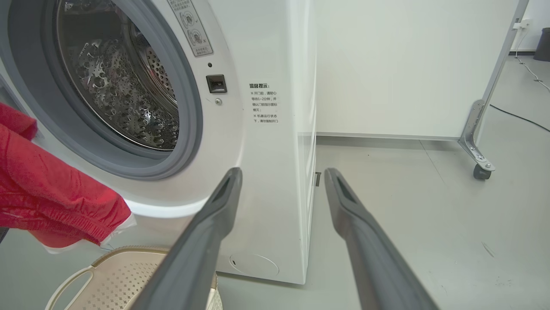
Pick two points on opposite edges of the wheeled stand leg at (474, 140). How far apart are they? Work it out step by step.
True size ≈ 24.7 cm
Edge pixels: (470, 112), (480, 179)
Apparent size = √((480 - 470)² + (179 - 112)²) = 68 px
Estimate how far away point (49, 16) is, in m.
0.307
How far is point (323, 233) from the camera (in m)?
0.618
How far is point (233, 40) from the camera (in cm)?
20.2
